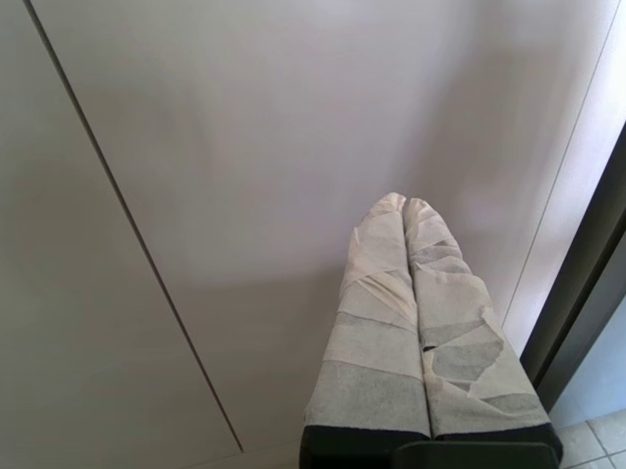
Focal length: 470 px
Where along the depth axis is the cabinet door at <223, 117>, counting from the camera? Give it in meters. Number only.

0.417

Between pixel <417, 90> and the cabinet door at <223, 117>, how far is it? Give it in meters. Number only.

0.175

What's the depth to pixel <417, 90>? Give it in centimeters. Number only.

43.1

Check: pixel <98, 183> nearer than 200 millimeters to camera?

Nope.

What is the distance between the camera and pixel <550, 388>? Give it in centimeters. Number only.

84.6

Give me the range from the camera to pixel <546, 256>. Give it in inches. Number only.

26.0

